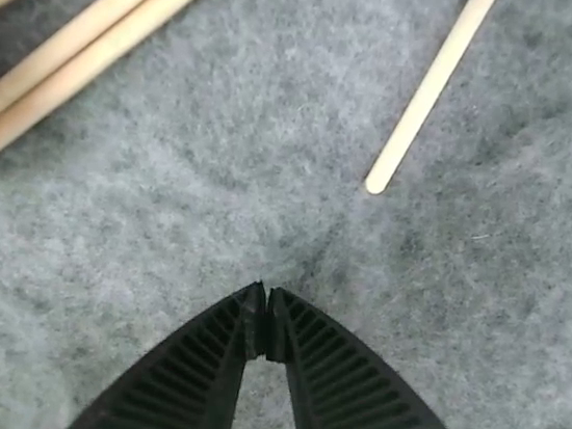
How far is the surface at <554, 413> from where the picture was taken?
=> 15.2 cm
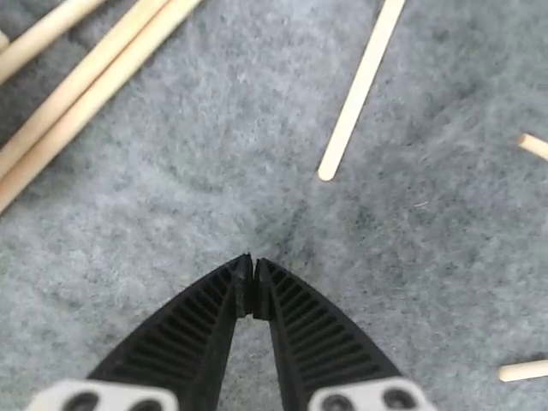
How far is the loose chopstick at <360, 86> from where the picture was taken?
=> 12.5 cm
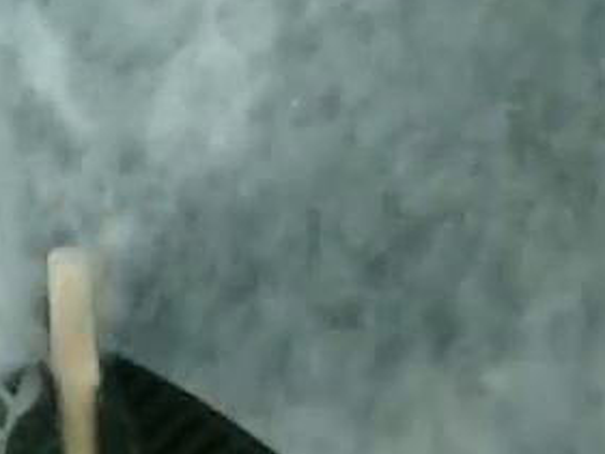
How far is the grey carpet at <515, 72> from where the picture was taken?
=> 10.6 cm
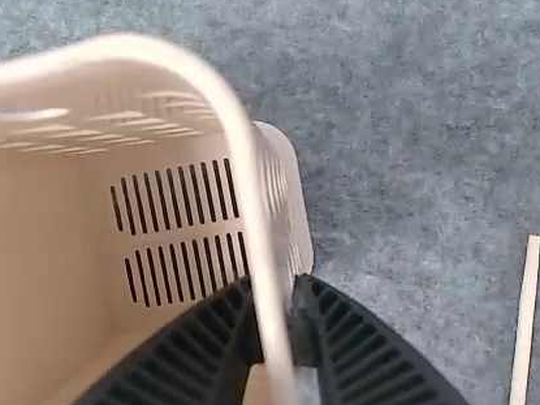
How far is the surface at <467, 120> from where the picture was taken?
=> 23.5 cm
